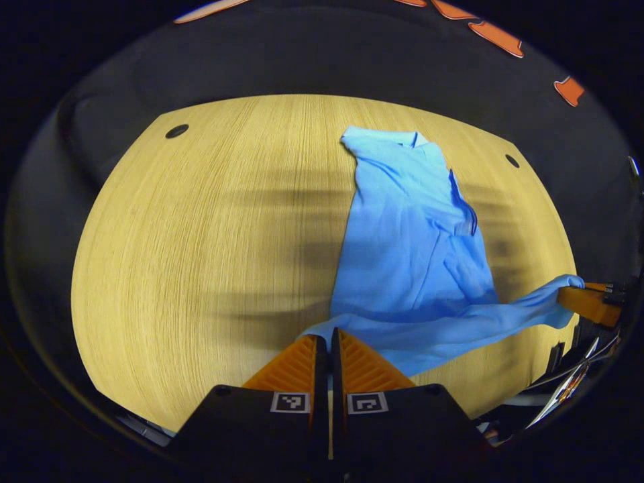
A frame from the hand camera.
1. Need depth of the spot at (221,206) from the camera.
27 centimeters.
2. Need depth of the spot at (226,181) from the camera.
29 centimeters.
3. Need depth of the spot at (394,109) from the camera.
40 centimeters.
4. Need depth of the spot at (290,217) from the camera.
27 centimeters.
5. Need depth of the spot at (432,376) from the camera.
18 centimeters.
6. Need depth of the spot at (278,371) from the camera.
9 centimeters.
